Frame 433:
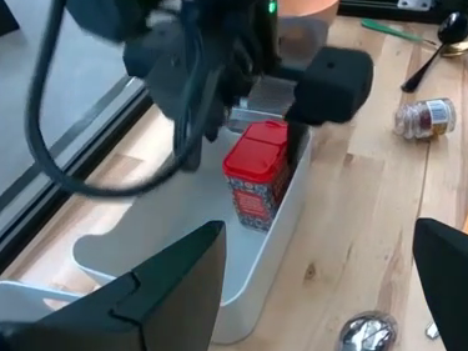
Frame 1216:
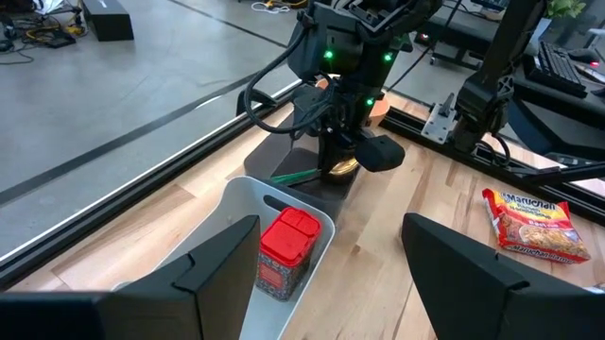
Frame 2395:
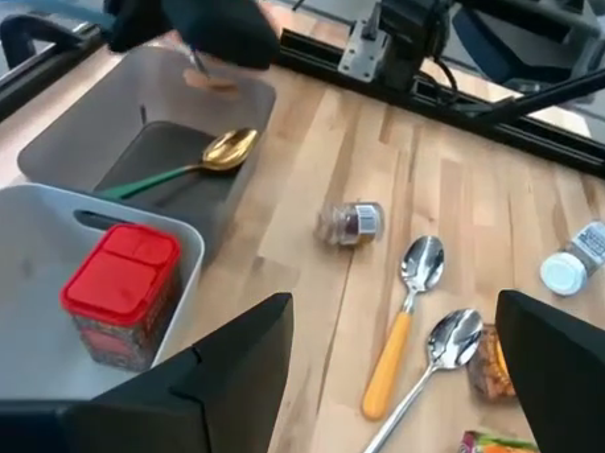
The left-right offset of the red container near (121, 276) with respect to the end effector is 0.15 m to the left.
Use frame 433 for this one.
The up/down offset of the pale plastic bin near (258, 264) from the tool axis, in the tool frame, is 0.11 m down.
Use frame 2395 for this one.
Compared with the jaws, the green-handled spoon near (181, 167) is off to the left.
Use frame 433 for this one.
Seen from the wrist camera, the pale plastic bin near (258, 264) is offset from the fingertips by 0.03 m to the left.
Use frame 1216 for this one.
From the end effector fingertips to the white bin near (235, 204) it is 0.29 m.
